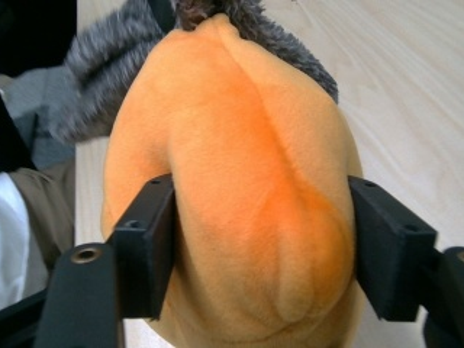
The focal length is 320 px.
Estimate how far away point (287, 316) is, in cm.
7.3
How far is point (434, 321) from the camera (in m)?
0.065
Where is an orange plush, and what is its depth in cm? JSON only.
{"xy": [247, 161], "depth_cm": 7.9}
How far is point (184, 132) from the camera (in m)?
0.083
